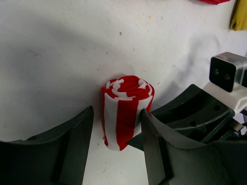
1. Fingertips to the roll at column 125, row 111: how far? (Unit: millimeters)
Around 13 millimeters
